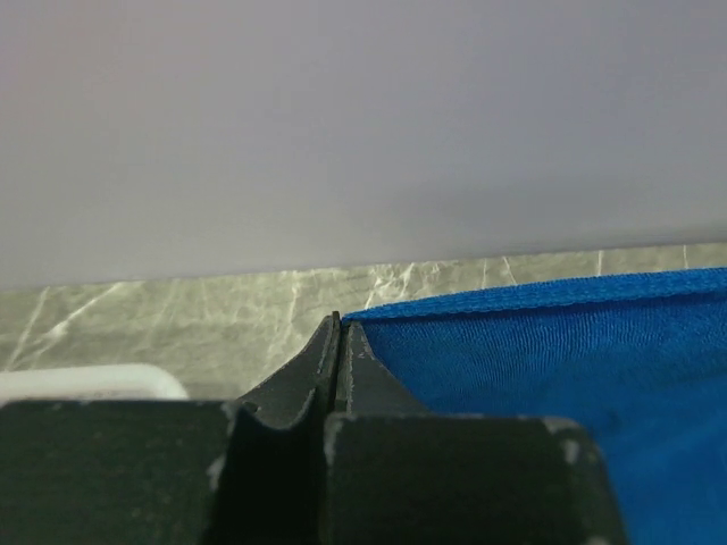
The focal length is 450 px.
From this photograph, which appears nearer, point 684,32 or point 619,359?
point 619,359

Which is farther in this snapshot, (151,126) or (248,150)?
(248,150)

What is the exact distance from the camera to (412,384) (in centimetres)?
16.9

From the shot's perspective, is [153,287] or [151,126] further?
[153,287]

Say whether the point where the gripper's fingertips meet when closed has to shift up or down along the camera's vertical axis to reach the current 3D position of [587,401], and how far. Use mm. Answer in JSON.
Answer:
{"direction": "down", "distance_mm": 37}

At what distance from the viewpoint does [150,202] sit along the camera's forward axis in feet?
1.012

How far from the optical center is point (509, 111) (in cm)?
25.3

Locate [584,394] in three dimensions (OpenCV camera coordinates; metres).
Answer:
(0.095, 0.051, 0.188)

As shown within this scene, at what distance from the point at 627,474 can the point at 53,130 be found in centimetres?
34.5

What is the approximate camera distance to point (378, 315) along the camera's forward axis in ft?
0.515

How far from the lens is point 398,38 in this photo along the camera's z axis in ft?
0.673

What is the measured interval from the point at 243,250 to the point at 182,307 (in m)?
0.078

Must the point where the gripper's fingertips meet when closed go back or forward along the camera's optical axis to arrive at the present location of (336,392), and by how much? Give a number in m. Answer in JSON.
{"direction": "back", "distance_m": 0.061}

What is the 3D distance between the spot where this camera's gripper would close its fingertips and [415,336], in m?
0.030

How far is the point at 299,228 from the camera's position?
1.161 feet

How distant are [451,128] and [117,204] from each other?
23.2 centimetres

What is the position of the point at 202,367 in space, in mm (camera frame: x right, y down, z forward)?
(-133, 77, 371)

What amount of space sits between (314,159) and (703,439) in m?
0.251

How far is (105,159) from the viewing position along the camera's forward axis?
0.874 ft

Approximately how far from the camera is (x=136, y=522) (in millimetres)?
29

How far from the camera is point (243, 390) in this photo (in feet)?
1.193

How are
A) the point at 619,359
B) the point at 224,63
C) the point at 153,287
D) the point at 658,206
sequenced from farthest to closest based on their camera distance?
1. the point at 153,287
2. the point at 658,206
3. the point at 224,63
4. the point at 619,359

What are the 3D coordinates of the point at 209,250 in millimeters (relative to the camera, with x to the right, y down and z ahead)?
(-128, -21, 374)

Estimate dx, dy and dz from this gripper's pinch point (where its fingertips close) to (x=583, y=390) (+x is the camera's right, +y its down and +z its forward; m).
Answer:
(0.100, 0.031, 0.038)

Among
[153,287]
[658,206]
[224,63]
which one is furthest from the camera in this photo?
[153,287]

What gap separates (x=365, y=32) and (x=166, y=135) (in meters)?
0.128

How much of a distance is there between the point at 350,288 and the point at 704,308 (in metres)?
0.266
